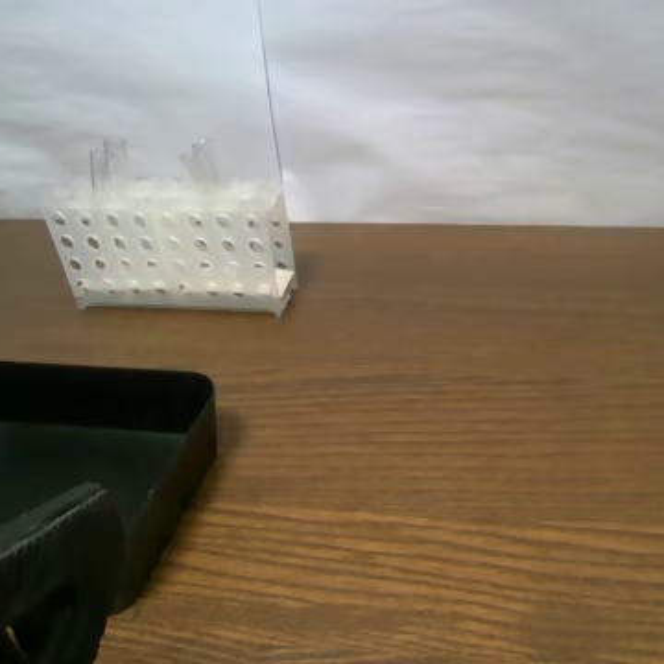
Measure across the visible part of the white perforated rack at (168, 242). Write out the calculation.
Actual span ≈ 19.1 cm
Opposite edges: (46, 221), (288, 230)
Span in pixels = sqrt((288 - 46)^2 + (230 - 221)^2) = 242 px
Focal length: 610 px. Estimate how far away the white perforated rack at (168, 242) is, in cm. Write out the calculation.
Depth = focal length * actual span / span in pixels = 610 * 19.1 / 242 = 48.1 cm
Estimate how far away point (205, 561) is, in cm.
29.1
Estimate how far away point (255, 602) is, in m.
0.273
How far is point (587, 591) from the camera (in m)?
0.273
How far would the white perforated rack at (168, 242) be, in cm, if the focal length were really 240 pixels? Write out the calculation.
Depth = focal length * actual span / span in pixels = 240 * 19.1 / 242 = 18.9 cm
